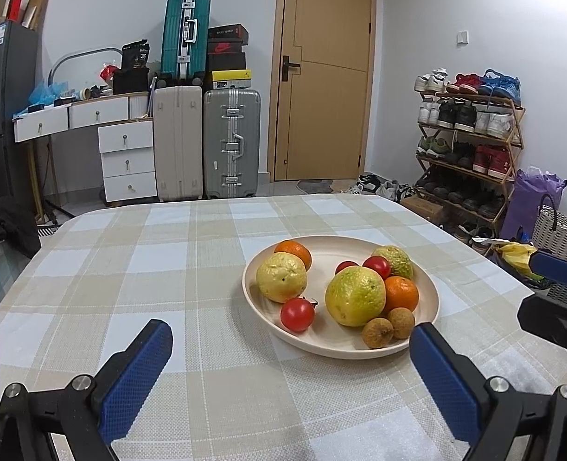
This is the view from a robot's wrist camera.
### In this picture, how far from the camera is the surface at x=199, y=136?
About 158.7 cm

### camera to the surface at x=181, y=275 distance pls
About 30.7 cm

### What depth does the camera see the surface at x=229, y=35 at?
About 152.9 cm

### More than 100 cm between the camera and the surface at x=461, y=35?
Yep

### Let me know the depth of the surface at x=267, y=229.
About 43.8 cm

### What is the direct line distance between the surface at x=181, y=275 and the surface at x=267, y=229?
About 16.8 cm

